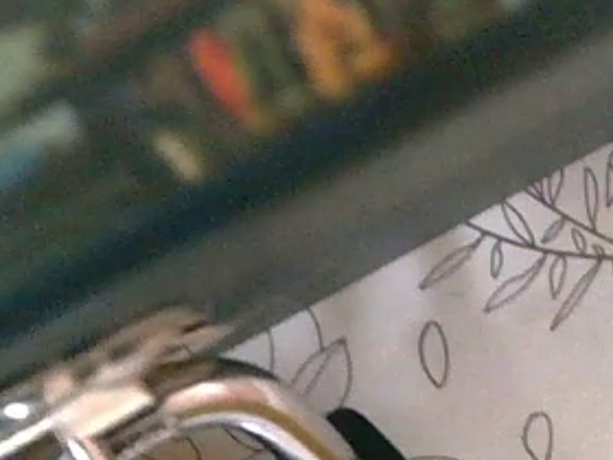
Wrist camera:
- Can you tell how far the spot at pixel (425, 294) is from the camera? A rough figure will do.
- I'd estimate 10 cm.
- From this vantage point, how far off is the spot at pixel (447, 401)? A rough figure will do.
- The camera is 10 cm from the spot at pixel (447, 401).
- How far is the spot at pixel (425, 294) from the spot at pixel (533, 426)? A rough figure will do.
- It comes to 2 cm.
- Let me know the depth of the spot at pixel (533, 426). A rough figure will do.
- Somewhere near 10 cm.
